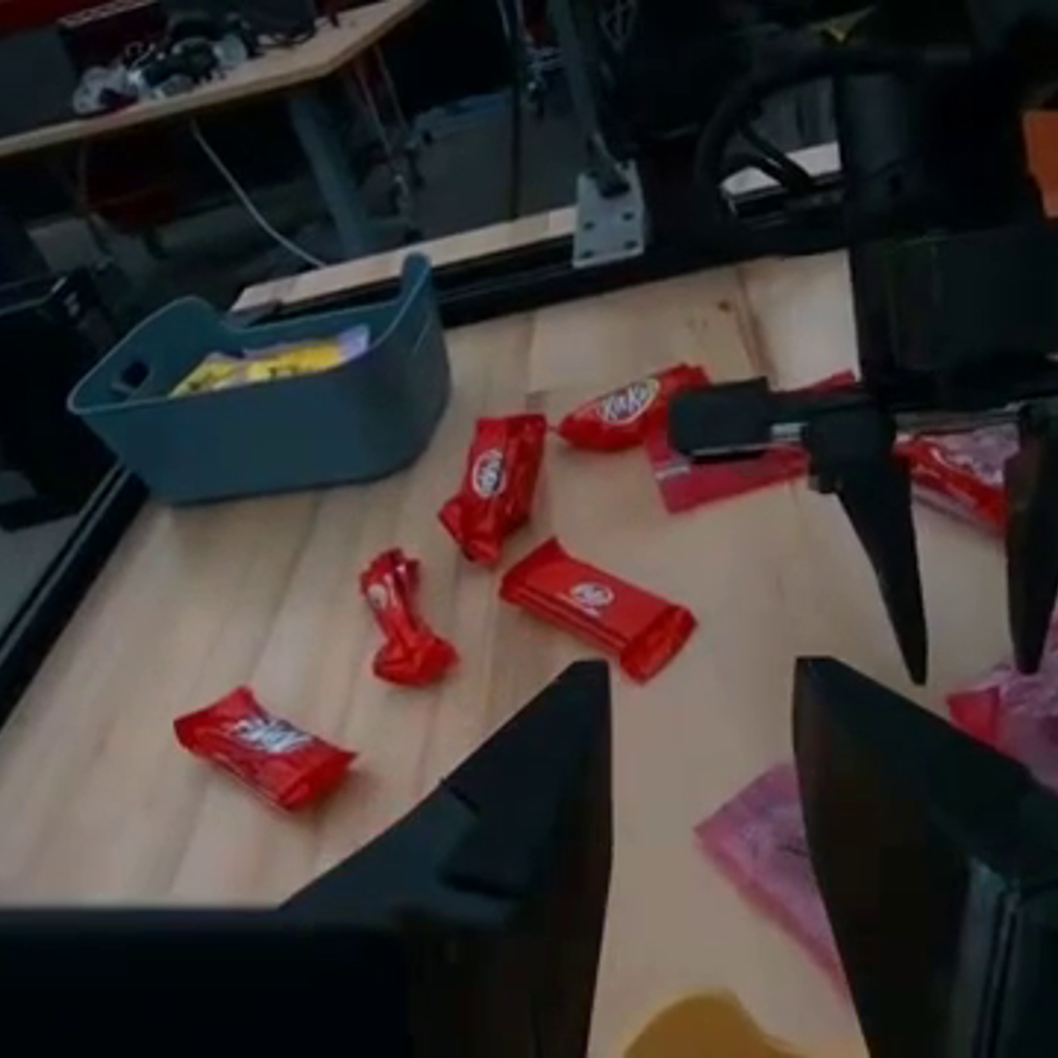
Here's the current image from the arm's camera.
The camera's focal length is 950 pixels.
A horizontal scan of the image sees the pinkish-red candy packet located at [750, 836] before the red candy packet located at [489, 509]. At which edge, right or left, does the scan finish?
left
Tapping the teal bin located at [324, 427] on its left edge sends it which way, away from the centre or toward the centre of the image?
toward the centre
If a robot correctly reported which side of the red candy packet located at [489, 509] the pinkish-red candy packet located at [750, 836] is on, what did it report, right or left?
right
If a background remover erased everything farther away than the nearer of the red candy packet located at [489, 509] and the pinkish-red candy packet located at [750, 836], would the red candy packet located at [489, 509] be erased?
yes
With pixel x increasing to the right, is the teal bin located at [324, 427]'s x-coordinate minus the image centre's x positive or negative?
negative
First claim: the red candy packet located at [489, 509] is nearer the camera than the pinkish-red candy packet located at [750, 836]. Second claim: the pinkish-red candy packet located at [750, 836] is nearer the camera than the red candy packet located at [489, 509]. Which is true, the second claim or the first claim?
the second claim
